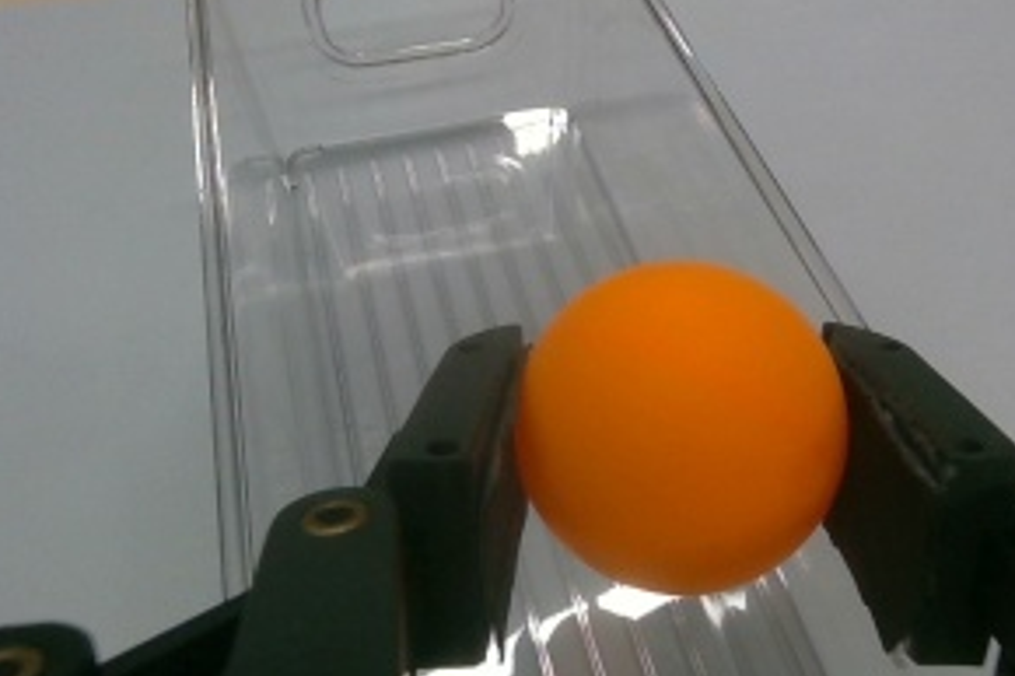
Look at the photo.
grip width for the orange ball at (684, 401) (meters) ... 0.03
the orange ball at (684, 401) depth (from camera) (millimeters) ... 72
